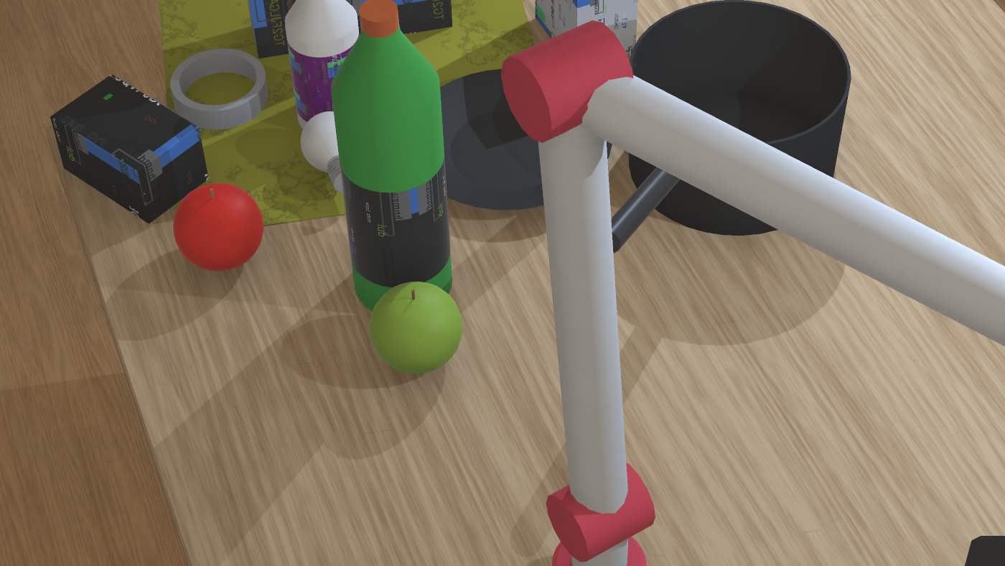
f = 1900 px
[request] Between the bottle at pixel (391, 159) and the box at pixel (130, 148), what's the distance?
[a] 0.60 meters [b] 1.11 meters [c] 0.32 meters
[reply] [c] 0.32 meters
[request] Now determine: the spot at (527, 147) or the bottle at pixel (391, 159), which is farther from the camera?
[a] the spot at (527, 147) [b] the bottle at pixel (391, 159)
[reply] [a] the spot at (527, 147)
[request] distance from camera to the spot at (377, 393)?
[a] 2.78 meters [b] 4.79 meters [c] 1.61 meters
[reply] [c] 1.61 meters
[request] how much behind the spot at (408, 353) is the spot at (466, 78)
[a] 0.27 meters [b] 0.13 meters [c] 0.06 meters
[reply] [a] 0.27 meters
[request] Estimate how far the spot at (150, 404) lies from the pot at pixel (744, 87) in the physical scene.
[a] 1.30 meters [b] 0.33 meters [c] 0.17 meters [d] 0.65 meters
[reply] [d] 0.65 meters
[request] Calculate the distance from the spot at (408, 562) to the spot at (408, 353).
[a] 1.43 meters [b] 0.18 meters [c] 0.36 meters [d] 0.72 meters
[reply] [b] 0.18 meters
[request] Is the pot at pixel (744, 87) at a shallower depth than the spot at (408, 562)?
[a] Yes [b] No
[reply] [b] No
